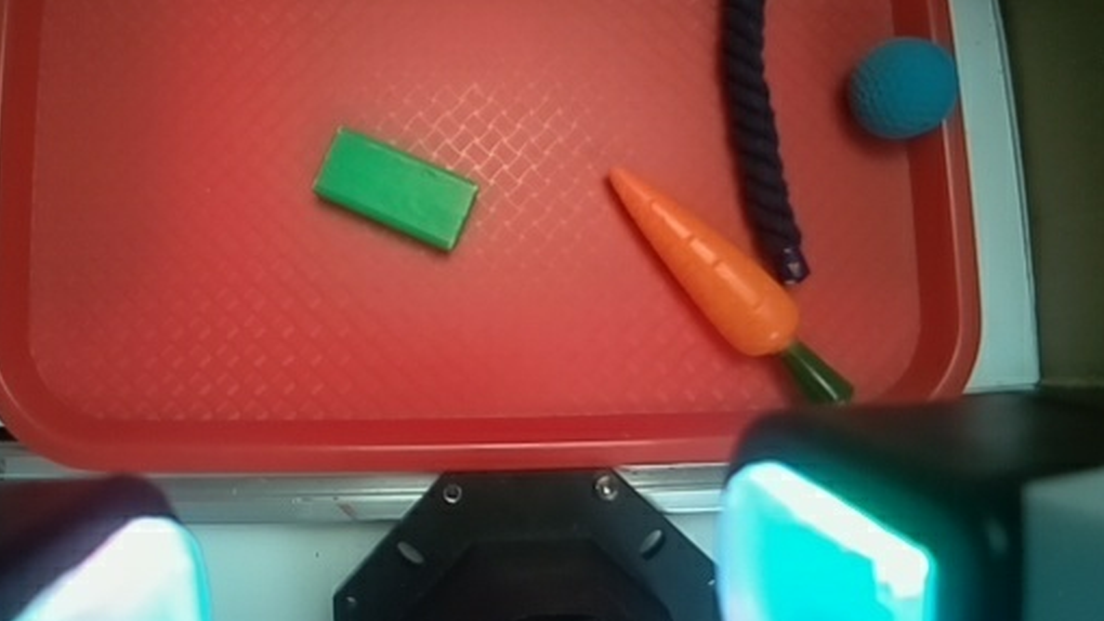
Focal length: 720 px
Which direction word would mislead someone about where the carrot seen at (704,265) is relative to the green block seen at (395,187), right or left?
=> left
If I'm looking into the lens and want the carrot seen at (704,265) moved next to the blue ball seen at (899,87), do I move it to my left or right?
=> left
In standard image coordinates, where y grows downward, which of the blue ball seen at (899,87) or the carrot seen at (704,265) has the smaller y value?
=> the blue ball
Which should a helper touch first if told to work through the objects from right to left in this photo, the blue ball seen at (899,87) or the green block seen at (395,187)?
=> the blue ball
